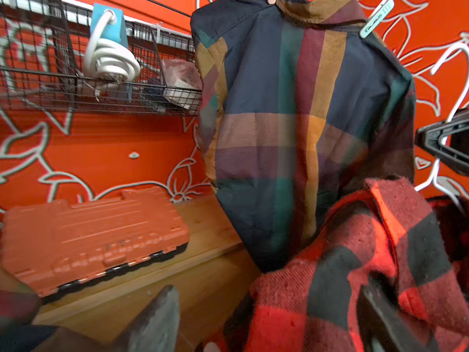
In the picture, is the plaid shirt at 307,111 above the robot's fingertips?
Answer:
yep
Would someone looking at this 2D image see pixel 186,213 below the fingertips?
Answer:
nope
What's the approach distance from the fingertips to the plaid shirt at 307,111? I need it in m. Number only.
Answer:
0.294
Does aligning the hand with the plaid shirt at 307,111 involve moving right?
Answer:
yep
